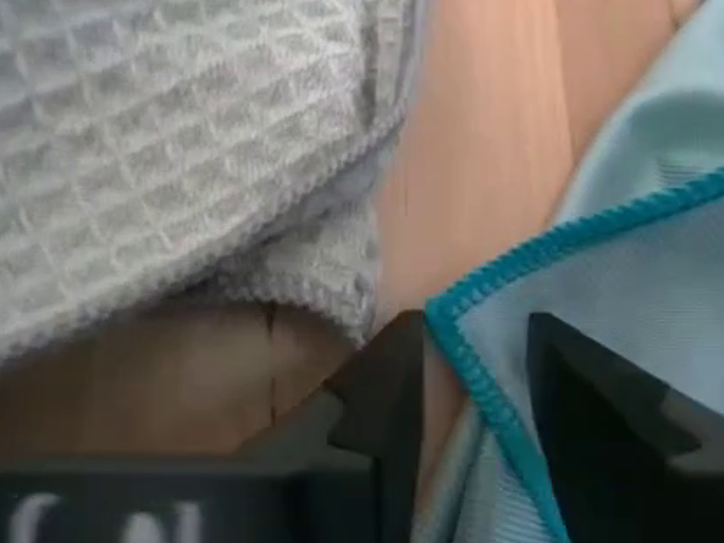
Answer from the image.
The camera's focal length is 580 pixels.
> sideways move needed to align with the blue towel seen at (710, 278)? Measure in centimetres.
Right: 6.0 cm
